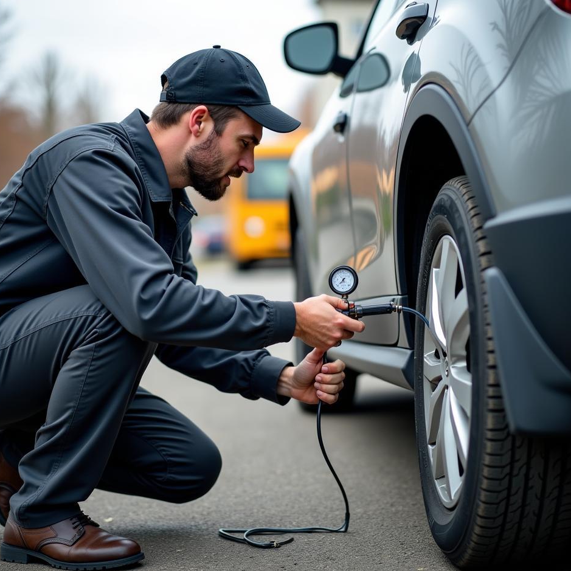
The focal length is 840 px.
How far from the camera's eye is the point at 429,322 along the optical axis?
6.40ft

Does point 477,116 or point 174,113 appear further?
point 174,113

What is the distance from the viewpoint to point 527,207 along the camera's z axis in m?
1.40

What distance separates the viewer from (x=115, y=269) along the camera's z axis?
76.9 inches

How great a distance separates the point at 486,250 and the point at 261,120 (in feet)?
2.94

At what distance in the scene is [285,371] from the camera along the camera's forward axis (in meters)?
2.42

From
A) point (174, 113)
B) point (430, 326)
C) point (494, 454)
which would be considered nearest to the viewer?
point (494, 454)

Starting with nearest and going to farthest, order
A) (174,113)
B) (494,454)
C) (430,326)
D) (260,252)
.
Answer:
(494,454)
(430,326)
(174,113)
(260,252)

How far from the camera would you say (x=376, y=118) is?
8.04 feet

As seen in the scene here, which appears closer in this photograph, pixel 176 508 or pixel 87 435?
pixel 87 435

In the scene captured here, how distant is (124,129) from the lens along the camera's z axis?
91.2 inches

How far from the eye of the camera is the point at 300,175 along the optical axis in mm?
3752

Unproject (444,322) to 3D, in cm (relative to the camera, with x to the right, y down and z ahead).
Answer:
(34, 8, 182)

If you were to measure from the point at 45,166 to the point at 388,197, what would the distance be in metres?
0.89

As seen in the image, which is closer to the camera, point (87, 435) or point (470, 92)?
point (470, 92)

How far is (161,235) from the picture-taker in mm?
2370

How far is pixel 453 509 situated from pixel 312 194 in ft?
6.18

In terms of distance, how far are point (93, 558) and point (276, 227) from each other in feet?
51.2

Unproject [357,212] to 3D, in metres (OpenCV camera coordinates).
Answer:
(0.23, -0.23, 2.66)

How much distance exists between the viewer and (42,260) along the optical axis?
7.08ft

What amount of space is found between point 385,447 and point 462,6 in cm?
207

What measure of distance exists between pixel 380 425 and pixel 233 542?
5.62 feet

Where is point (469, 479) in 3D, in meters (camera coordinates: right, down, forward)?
(0.35, 0.37, 1.61)
